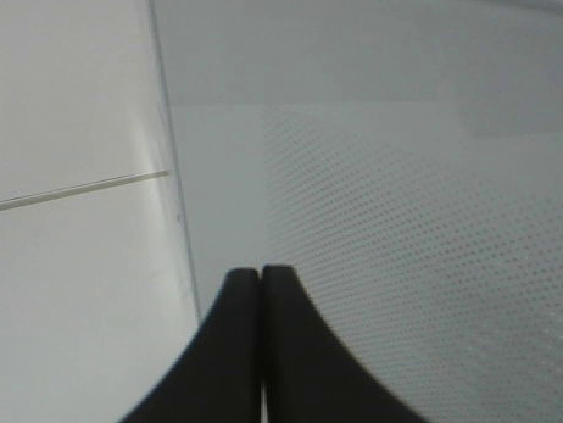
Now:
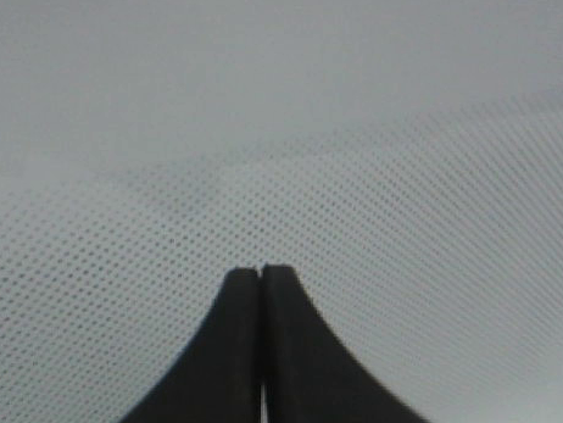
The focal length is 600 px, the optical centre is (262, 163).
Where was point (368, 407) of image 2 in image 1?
on the gripper
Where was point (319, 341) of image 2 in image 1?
on the gripper
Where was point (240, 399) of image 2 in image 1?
on the gripper
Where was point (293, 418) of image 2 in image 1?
on the gripper
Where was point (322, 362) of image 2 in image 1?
on the gripper
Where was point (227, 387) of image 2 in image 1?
on the gripper
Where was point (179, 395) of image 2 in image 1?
on the gripper
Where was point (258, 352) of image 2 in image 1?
on the gripper
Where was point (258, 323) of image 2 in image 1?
on the gripper
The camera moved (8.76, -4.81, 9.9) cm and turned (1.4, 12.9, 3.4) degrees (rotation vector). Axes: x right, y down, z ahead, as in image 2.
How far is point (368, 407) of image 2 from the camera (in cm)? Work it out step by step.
In image 1: it moves with the camera, so can't triangulate
Depth ≈ 7.1 cm
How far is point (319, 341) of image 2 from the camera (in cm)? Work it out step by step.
In image 1: it moves with the camera, so can't triangulate
Depth ≈ 8.8 cm
